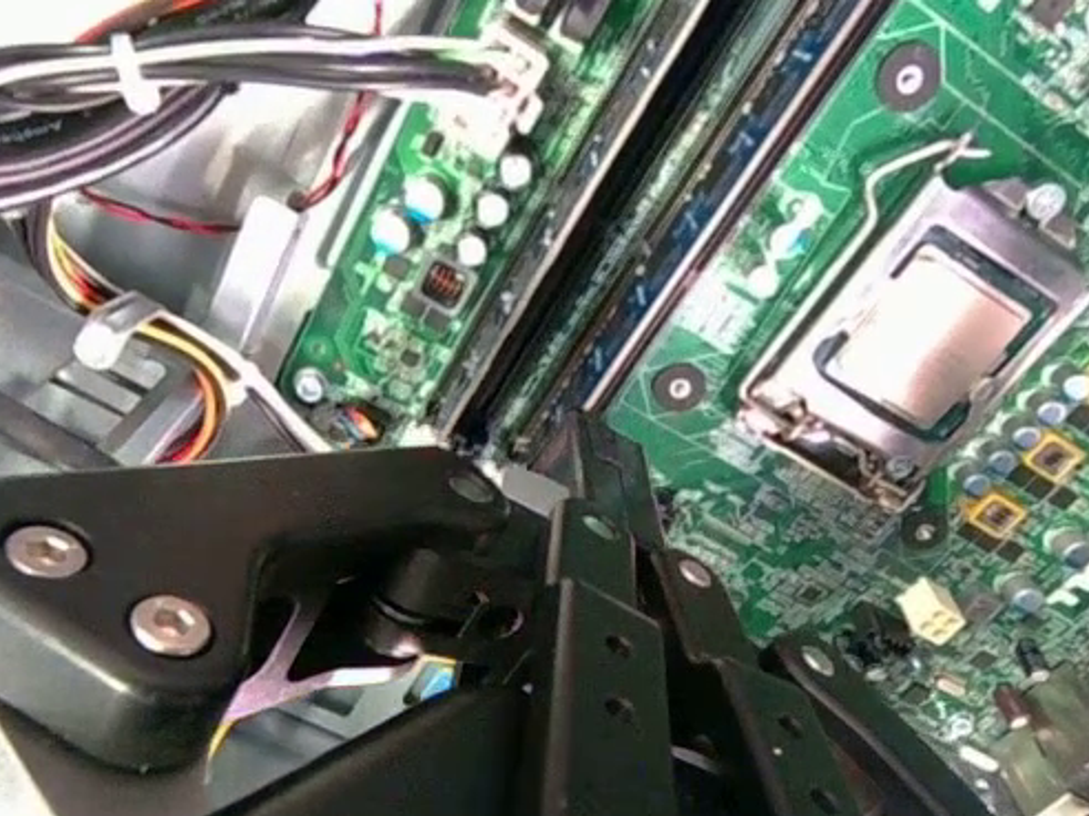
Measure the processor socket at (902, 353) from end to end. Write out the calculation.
Physical size ≈ 6.7 cm
Edges: (805, 461), (1024, 221)
Apparent size = sqrt((1024 - 805)^2 + (461 - 221)^2) = 325 px
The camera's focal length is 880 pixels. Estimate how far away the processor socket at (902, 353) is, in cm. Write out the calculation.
Depth = focal length * physical size / apparent size = 880 * 6.7 / 325 = 18.1 cm
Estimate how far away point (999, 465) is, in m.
0.203
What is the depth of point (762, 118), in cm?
16.7
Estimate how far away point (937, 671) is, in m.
0.245
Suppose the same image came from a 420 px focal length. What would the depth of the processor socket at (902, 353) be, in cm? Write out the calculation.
Depth = focal length * physical size / apparent size = 420 * 6.7 / 325 = 8.7 cm
